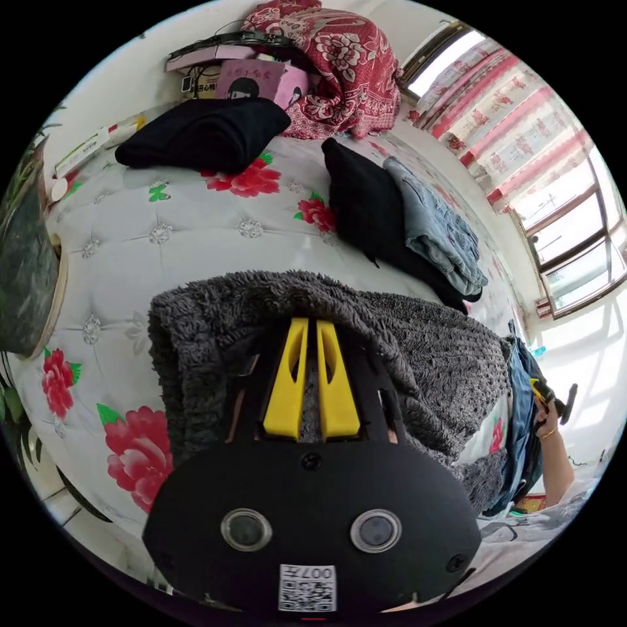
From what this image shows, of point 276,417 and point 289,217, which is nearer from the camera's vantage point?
point 276,417

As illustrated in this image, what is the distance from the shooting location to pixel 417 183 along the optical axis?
0.819 feet

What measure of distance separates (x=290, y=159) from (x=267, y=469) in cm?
45.1

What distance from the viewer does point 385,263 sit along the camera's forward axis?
11.49 inches

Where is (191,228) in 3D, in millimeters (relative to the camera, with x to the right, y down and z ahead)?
(-148, -107, 176)

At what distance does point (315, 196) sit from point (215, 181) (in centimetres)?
16.5

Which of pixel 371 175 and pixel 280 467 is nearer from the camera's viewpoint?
pixel 280 467

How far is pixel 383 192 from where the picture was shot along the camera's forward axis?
0.233 metres

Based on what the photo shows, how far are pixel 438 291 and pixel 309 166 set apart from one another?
1.232 ft

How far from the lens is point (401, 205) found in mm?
251

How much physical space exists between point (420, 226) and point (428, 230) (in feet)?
0.042

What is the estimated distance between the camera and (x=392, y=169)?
0.288m

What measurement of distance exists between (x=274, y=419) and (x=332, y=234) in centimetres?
25.9

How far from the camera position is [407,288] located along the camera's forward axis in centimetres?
29.9

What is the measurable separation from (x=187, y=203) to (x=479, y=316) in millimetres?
764

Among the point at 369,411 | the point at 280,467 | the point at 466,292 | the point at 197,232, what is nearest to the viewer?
the point at 280,467

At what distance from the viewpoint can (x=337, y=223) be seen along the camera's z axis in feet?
0.837

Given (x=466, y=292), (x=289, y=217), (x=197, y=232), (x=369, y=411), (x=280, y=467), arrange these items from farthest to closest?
(x=466, y=292), (x=289, y=217), (x=197, y=232), (x=369, y=411), (x=280, y=467)

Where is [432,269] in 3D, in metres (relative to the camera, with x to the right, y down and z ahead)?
(0.214, -0.089, 0.290)

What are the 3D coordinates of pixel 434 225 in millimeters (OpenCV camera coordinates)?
(191, -148, 235)

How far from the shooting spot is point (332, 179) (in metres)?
0.246

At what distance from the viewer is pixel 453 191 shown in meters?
0.942

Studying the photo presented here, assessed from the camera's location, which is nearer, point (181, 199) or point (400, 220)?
point (181, 199)
